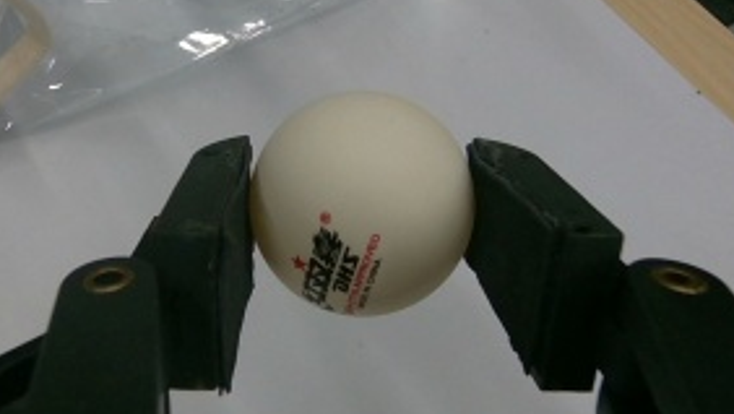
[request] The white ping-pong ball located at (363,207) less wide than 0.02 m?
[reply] Nope.
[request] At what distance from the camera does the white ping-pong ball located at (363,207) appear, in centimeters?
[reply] 7.3 cm.
